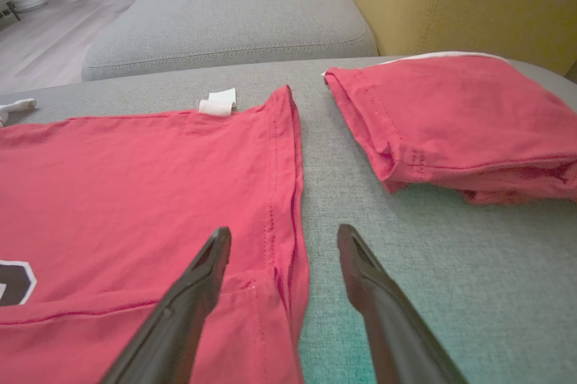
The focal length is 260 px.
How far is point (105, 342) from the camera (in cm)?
11.9
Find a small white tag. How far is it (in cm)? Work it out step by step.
Location: (218, 105)
Opposite edges: (200, 101), (235, 101)
Size in pixels = 235 - 200 = 35 px
Physical size: about 2.9 cm
Distance from the camera = focal length * physical size / size in pixels = 260 * 2.9 / 35 = 21.5 cm
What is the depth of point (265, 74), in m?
0.279
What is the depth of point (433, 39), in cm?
38.8
